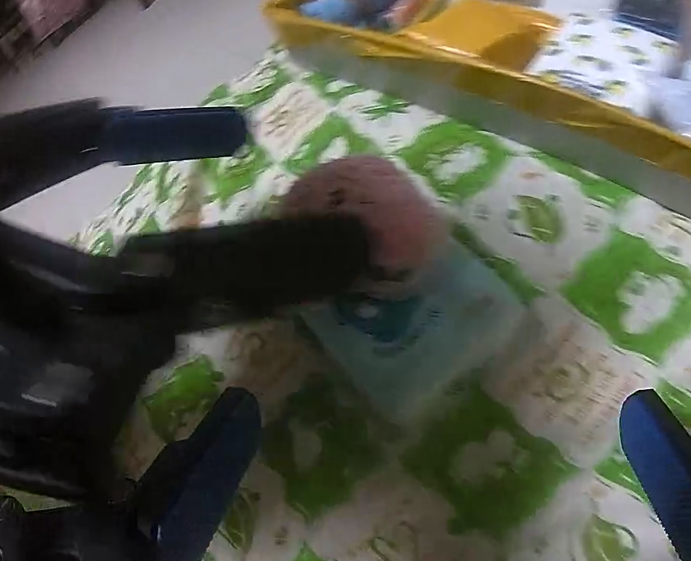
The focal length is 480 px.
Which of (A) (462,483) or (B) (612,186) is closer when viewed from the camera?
(A) (462,483)

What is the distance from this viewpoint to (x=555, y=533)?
11.8 centimetres

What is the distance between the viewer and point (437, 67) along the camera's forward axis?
0.17m

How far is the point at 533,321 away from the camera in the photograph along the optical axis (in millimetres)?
149

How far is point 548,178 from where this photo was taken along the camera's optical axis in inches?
6.68

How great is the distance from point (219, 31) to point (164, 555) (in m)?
1.83

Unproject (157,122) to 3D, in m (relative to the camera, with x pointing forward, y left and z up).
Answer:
(0.149, 0.067, 0.053)

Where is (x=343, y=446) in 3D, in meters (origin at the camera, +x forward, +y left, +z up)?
(0.156, 0.002, -0.057)

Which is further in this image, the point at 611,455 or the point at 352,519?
the point at 352,519

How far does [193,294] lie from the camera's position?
79 mm

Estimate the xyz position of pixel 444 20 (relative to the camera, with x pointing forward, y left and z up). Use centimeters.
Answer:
(19.5, -4.2, 12.2)

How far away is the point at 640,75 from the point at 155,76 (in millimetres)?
1806

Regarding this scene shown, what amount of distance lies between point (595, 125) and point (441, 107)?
82 millimetres

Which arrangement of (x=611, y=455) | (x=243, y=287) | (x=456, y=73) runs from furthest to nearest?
(x=456, y=73) → (x=611, y=455) → (x=243, y=287)

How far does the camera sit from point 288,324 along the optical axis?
18.5 cm

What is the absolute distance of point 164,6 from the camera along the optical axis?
6.713 ft

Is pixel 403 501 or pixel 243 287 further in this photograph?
pixel 403 501

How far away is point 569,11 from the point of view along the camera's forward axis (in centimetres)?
21.3

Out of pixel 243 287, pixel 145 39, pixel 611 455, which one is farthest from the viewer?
pixel 145 39

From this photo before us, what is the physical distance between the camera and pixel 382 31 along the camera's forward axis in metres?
0.23

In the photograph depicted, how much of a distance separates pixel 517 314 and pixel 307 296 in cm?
7.1
